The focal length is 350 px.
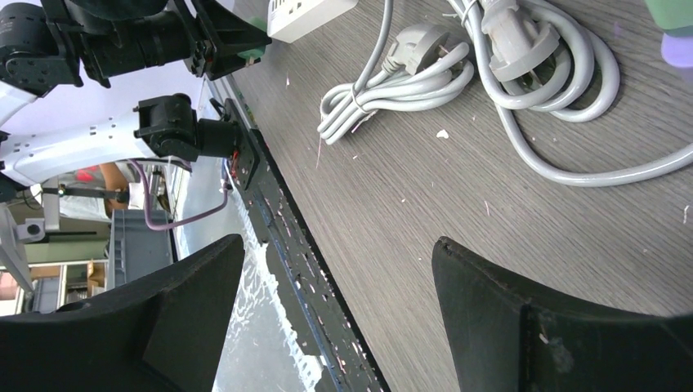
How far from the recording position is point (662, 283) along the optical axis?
0.16 metres

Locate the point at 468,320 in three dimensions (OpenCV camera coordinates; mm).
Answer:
(38, 36, 106)

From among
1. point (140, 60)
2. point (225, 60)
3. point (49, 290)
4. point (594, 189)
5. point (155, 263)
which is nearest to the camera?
point (594, 189)

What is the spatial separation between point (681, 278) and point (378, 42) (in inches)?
9.30

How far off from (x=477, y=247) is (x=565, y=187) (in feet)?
0.22

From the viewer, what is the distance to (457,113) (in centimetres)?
25.0

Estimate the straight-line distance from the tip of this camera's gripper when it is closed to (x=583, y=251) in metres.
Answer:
0.13

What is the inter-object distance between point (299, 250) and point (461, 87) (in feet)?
0.92

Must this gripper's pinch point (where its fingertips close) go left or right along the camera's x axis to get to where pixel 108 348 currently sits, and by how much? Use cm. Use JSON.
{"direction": "left", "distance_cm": 4.1}

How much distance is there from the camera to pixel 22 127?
0.52 meters

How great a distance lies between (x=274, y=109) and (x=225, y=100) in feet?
0.68

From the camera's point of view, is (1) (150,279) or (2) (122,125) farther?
(2) (122,125)

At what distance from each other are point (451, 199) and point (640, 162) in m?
0.11

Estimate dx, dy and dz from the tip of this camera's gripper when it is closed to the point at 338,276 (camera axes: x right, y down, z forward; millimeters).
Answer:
(-1, 61, 216)

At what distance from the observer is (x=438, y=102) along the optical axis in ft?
0.76

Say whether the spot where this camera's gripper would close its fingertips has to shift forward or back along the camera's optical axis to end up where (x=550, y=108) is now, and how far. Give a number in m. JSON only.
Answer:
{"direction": "forward", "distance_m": 0.031}

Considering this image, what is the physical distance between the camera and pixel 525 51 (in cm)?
16.7

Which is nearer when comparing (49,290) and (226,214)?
(226,214)

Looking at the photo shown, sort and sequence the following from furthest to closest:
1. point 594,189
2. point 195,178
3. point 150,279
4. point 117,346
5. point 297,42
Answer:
1. point 195,178
2. point 297,42
3. point 594,189
4. point 150,279
5. point 117,346

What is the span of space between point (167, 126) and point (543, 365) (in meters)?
0.53

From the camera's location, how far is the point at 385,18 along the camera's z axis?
0.918 feet

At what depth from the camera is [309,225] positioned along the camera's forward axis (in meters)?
0.42

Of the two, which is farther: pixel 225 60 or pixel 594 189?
pixel 225 60

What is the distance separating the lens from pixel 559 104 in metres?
0.18

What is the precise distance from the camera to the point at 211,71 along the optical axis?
461mm

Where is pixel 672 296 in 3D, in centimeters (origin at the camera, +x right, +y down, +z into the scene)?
(14.6, 4.3, 15.5)

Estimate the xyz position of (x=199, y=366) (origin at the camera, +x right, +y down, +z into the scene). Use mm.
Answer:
(-43, 50, 106)
